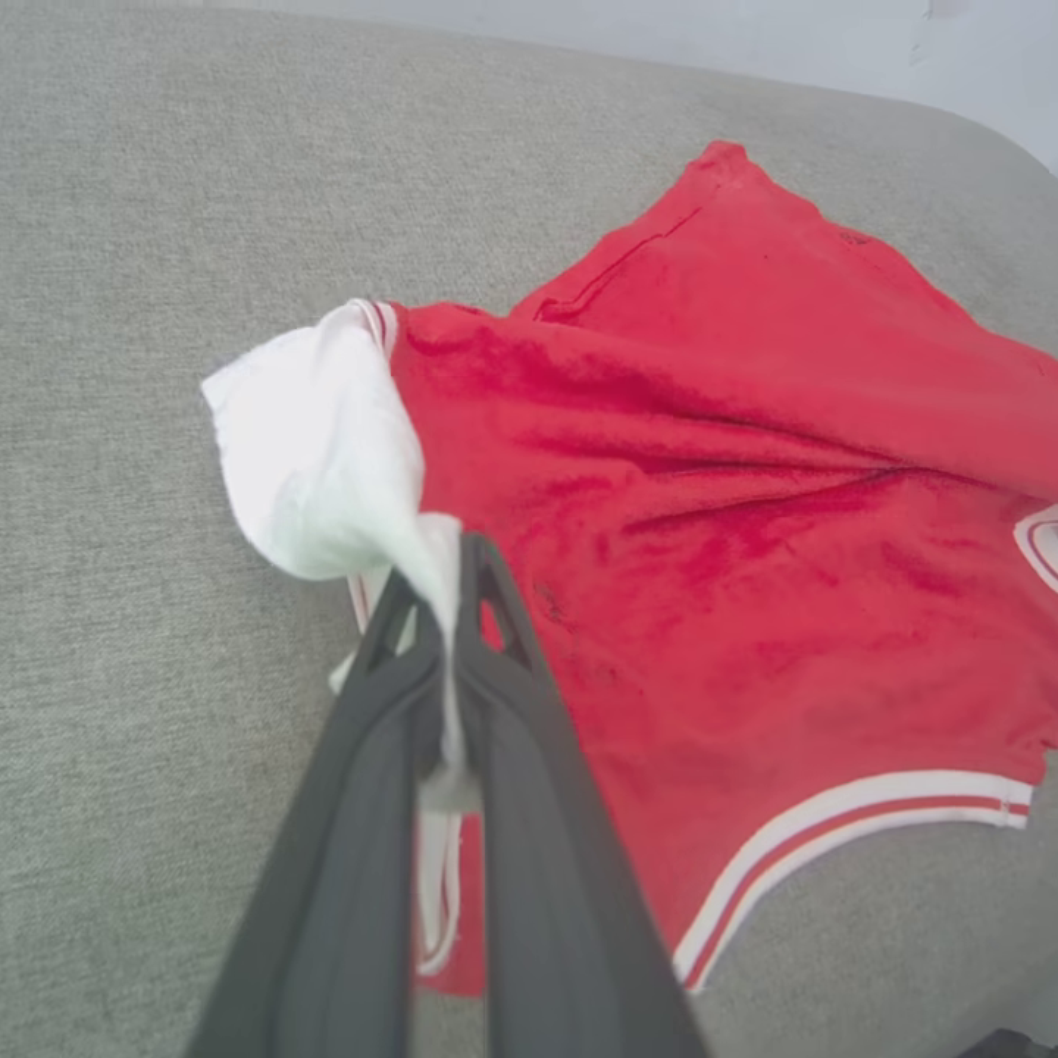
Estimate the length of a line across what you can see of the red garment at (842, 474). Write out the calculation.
Actual span ~ 28.6 cm
Edge pixels: (680, 181), (1027, 807)
Span in the image = sqrt((1027 - 680)**2 + (807 - 181)**2) = 716 px
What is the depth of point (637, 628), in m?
0.216
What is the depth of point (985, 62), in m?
0.752
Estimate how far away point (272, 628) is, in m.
0.188
